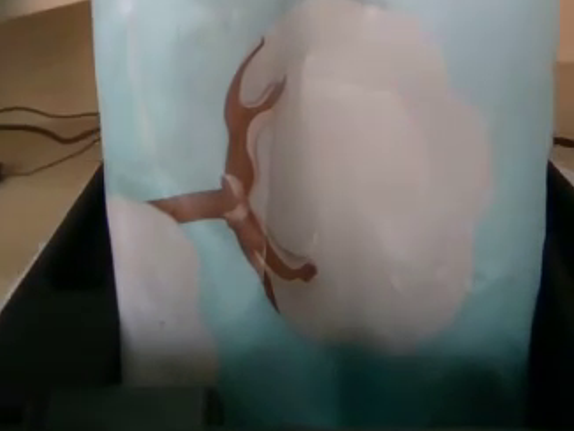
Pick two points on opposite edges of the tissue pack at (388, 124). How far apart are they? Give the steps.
Real span ≈ 5.9 cm
Opposite edges: (103, 124), (550, 124)
Span in pixels = 550 - 103 = 447 px
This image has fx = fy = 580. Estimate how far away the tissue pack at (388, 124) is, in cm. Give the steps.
Distance = focal length * real span / span in pixels = 580 * 5.9 / 447 = 7.7 cm
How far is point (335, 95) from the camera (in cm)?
7.4
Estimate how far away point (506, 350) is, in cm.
7.7
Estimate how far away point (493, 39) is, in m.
0.072
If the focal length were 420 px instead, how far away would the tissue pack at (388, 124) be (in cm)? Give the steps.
Distance = focal length * real span / span in pixels = 420 * 5.9 / 447 = 5.5 cm
